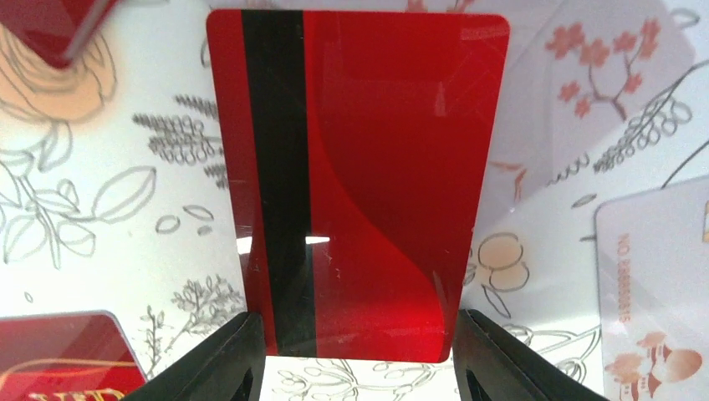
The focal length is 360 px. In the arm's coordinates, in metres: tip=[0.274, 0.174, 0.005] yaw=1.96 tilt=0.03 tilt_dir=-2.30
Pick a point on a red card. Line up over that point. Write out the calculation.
Red card: at (358, 92)
Where the gripper would land: (363, 331)
Error right in the picture ≈ 0.000 m
Error up in the picture ≈ 0.061 m
Picture right, in the arm's axes = (cos(yaw), sin(yaw)) = (cos(1.96), sin(1.96)) = (-0.379, 0.925)
Picture up, in the arm's axes = (-sin(yaw), cos(yaw)) = (-0.925, -0.379)
Move = error right * picture right + error up * picture up = 0.000 * (-0.379, 0.925) + 0.061 * (-0.925, -0.379) = (-0.056, -0.023) m
New position = tip + move = (0.274, 0.174) + (-0.056, -0.023) = (0.218, 0.151) m
Distance to move = sqrt((-0.056)^2 + (-0.023)^2) = 0.061 m
Lined up already (within 0.02 m)? 0.061 >= 0.02, so no
